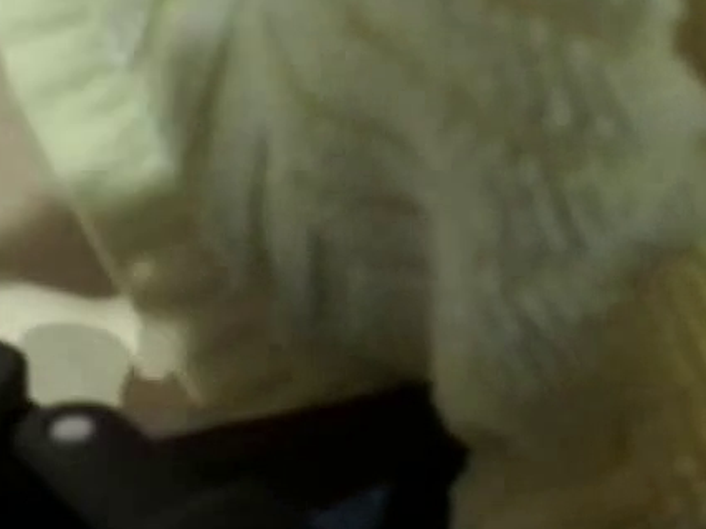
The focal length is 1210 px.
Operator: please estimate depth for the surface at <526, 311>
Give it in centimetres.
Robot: 11.9 centimetres
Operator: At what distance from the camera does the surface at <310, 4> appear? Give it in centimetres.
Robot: 12.2 centimetres
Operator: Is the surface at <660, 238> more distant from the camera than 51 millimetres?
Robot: yes
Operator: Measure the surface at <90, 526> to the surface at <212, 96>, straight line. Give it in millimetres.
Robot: 51 millimetres
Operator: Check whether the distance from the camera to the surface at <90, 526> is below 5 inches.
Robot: yes
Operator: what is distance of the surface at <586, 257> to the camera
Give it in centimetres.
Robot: 11.6 centimetres
